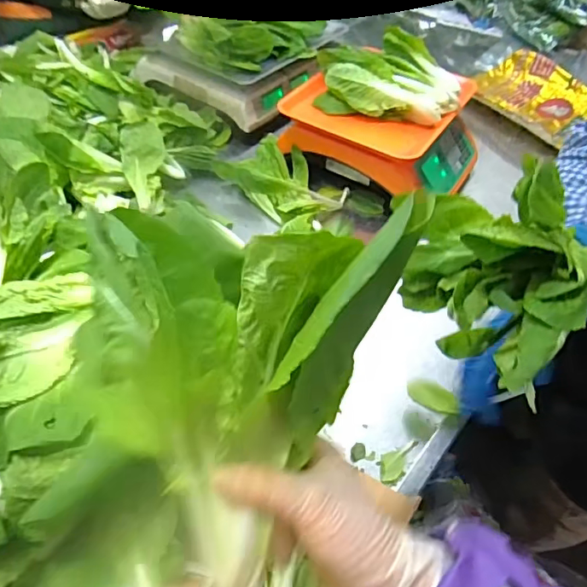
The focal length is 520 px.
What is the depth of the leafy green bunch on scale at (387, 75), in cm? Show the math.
Opposite edges: (319, 64), (458, 81)
Real size ≈ 21.6 cm
Apparent size = sqrt((458 - 319)^2 + (81 - 64)^2) = 140 px
Depth = focal length * real size / apparent size = 520 * 21.6 / 140 = 80.2 cm
